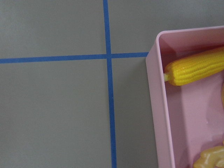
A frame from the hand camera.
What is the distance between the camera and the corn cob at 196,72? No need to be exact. Estimated at 30 centimeters.
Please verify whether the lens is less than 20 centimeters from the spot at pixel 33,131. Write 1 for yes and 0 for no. 0
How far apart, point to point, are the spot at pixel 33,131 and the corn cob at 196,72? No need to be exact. About 34 centimeters.
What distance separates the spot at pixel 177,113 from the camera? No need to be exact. Its depth is about 34 centimeters.
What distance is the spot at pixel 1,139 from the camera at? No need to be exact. I'd say 32 centimeters.
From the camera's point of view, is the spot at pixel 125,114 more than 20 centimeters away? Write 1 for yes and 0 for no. 1
